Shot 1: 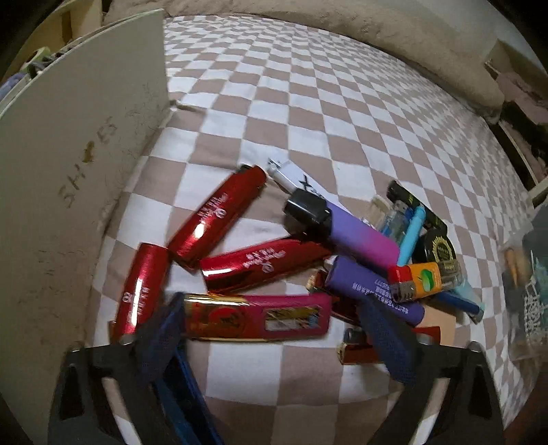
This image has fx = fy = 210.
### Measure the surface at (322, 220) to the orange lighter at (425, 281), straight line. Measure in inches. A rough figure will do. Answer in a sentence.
Going straight from the surface at (322, 220) to the orange lighter at (425, 281) covers 3 inches.

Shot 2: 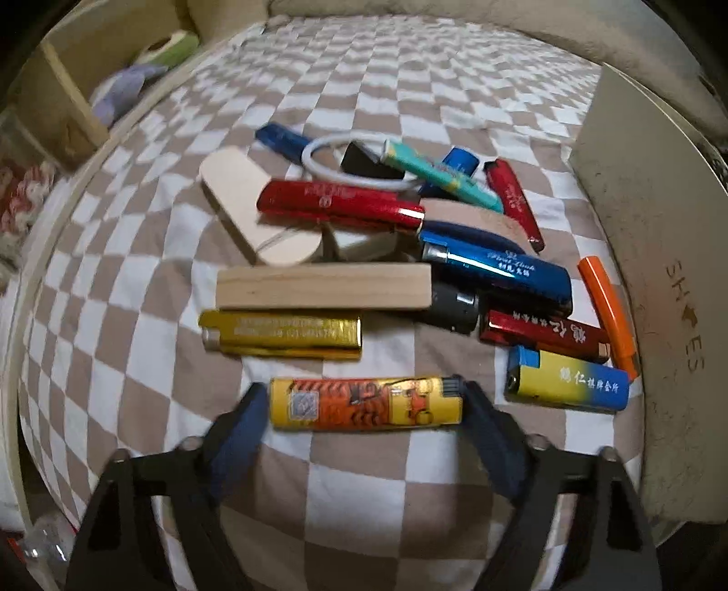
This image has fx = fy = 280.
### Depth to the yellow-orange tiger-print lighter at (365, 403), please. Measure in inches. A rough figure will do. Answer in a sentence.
The estimated depth of the yellow-orange tiger-print lighter at (365, 403) from the camera is 4 inches.

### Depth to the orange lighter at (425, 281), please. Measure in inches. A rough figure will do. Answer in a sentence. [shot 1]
The depth of the orange lighter at (425, 281) is 4 inches.

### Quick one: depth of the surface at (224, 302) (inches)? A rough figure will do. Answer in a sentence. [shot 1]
The distance from the camera to the surface at (224, 302) is 4 inches.

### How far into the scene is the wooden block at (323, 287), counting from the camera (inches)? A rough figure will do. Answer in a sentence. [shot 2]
The range from the camera to the wooden block at (323, 287) is 4 inches.

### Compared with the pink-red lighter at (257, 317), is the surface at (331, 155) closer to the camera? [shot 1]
no

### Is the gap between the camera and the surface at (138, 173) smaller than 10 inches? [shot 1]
yes

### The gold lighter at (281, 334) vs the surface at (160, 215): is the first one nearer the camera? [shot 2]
yes

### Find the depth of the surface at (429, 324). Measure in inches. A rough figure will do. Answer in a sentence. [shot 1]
The photo places the surface at (429, 324) at a depth of 5 inches.

